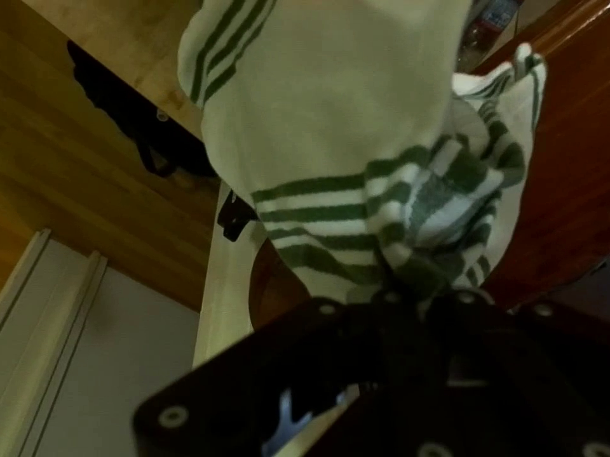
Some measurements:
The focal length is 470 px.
Question: Distance to pixel (86, 310) exceeds distance to pixel (55, 52) by how much?
Answer: 1.0 ft

Question: distance from pixel (307, 324) to pixel (86, 310)?
Answer: 5.6 ft

Question: What's the 3D distance pixel (55, 52) to pixel (151, 336)?
Answer: 3.4 ft

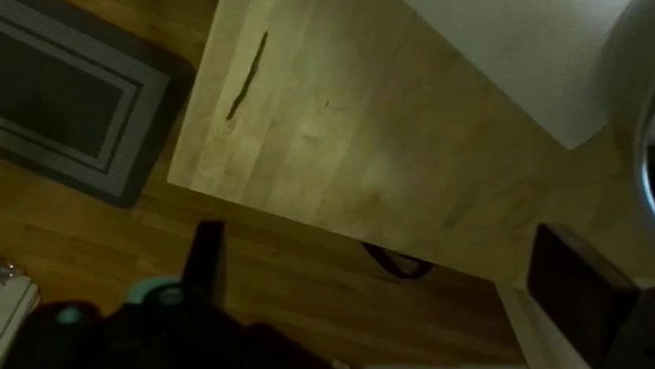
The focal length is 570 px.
Question: Distance to pixel (326, 284) exceeds distance to pixel (629, 30) by how much?
Answer: 4.4 ft

Question: distance from pixel (1, 269) to pixel (284, 251)?
Answer: 2.7 ft

Question: What's the 3D distance pixel (403, 139) to pixel (326, 284)?
Answer: 4.3 ft

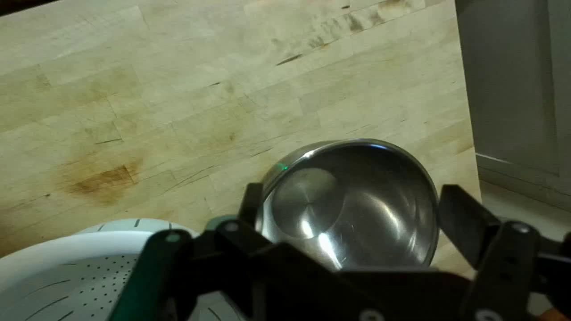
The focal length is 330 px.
Question: distance from pixel (317, 194) to pixel (320, 54)?
Answer: 0.5 ft

Question: What's the 3D distance pixel (174, 49) to pixel (186, 169)?
Answer: 0.4 ft

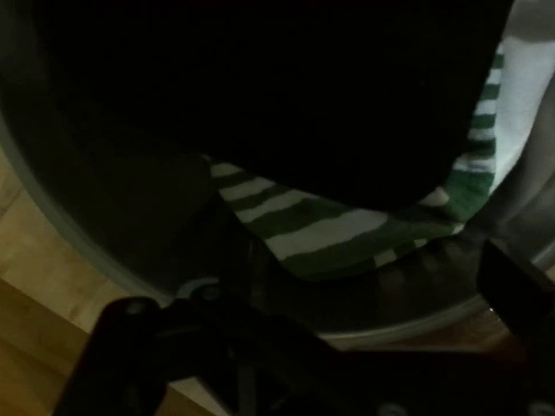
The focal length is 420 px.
Question: distance from pixel (127, 169) to pixel (93, 302)?
Answer: 0.5 ft

Question: What's the 3D distance pixel (42, 238) to pixel (14, 30)?
Answer: 0.6 ft

